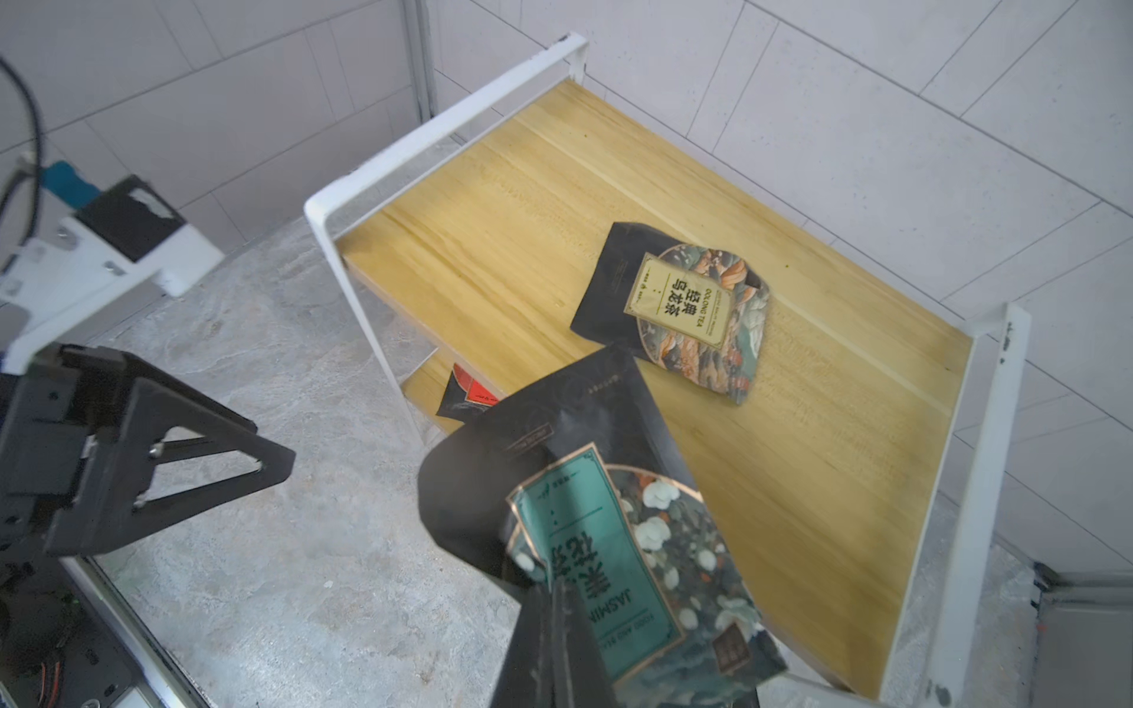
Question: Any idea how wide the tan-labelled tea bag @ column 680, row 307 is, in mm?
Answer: 89 millimeters

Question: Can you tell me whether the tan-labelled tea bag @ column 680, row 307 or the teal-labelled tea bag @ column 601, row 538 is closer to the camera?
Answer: the teal-labelled tea bag

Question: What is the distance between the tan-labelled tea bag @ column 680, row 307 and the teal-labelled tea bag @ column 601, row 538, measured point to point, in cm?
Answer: 13.3 centimeters

